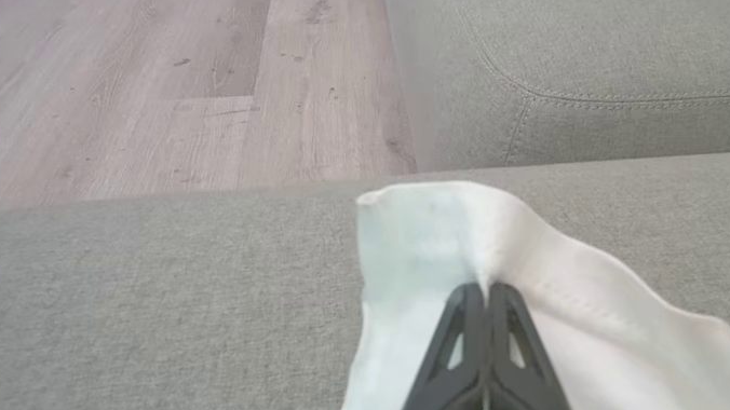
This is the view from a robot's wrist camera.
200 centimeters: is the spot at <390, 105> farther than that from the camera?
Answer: nope
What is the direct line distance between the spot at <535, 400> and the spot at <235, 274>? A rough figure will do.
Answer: 16 centimeters
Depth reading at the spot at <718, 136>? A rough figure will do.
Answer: 37 centimeters
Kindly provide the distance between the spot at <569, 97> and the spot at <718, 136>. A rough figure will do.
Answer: 12 centimeters
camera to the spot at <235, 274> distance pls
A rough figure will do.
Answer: 22 centimeters
